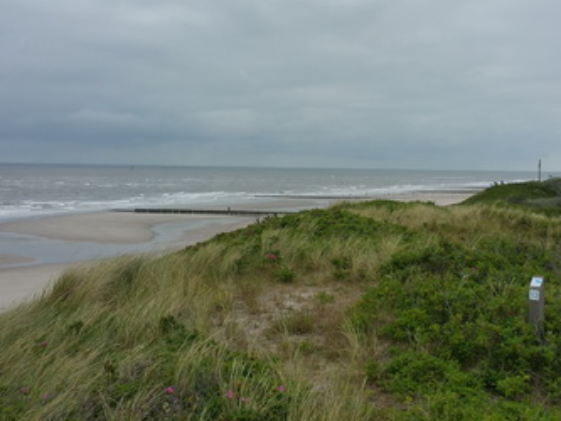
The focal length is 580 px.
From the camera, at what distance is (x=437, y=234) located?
1331 centimetres

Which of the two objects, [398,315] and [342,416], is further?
[398,315]

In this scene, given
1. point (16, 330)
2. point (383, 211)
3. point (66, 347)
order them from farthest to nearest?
point (383, 211) → point (16, 330) → point (66, 347)

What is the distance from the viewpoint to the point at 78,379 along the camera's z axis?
5.24 m

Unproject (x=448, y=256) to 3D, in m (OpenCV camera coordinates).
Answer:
(2.71, 0.74, 9.22)

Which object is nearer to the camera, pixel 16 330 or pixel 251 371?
pixel 251 371

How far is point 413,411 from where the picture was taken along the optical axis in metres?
4.48

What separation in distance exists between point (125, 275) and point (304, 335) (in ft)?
13.3

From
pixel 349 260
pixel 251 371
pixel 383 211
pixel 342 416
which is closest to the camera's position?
pixel 342 416

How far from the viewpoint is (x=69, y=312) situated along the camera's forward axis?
8166 millimetres

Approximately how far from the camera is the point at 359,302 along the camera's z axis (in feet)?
24.8

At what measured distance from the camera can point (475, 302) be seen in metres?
6.82

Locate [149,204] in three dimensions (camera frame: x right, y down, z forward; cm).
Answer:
(-1212, -63, 5639)

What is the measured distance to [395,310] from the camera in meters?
7.07

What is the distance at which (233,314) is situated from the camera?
25.3 feet

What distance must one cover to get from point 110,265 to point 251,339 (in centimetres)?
441

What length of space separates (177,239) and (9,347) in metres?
23.0

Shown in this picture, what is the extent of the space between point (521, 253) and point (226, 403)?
7.15 m

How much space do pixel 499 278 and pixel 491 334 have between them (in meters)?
2.24

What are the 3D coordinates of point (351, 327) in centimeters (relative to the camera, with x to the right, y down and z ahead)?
(80, 129, 655)

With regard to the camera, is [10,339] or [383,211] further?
[383,211]

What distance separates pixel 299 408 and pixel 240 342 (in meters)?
2.19

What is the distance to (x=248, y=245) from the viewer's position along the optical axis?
1138 cm
